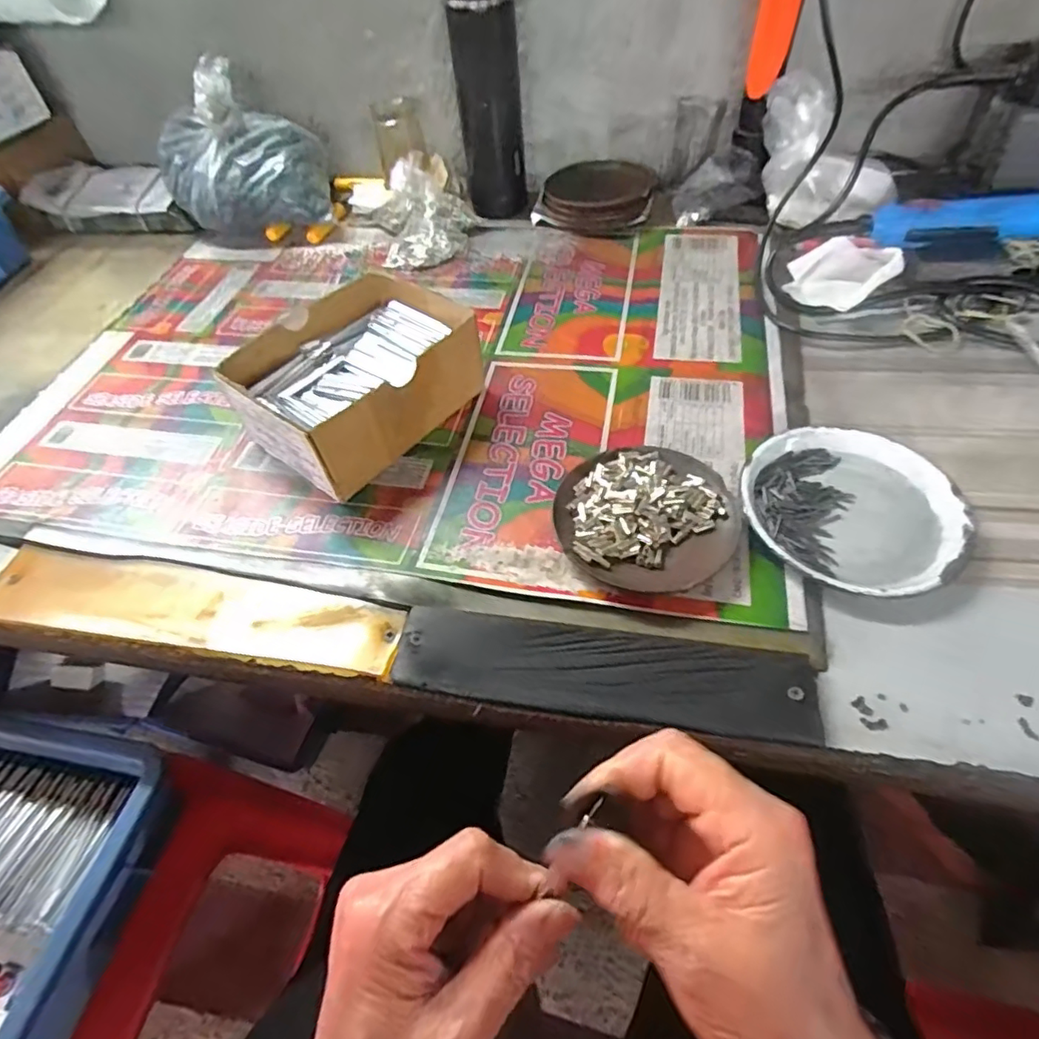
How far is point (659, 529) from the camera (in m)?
0.369
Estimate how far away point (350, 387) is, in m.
0.421
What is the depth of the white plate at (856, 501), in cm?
38.3
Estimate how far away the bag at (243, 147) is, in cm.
64.2
